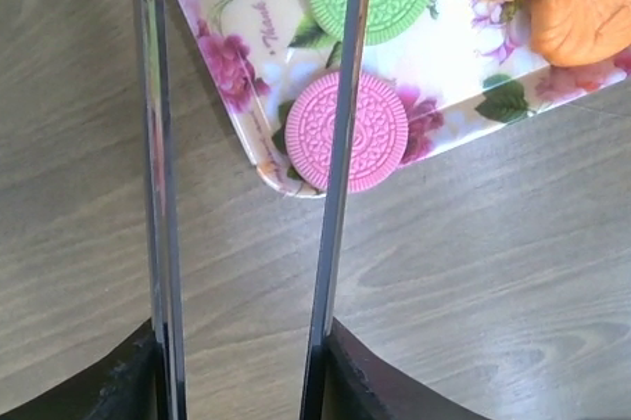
1. L/R offset to the floral tray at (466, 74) from the tips (cm)?
9cm to the right
2. Identify whether the pink cookie is left or right of the gripper in the image.
Right
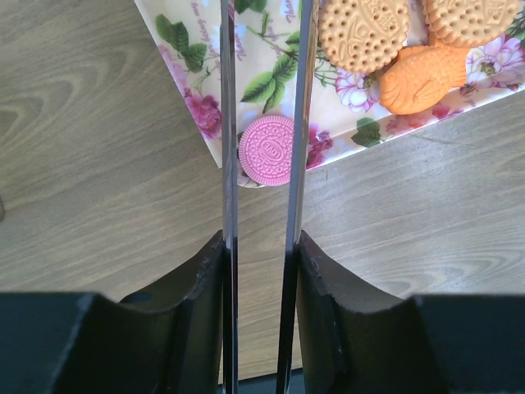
3. L/R offset to the tray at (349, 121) from the tips (cm)?
6cm to the right
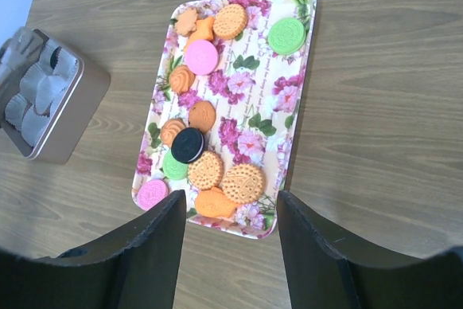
4. L/R offset to the floral-patterned rectangular tray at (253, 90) from the tips (cm)?
3cm to the right
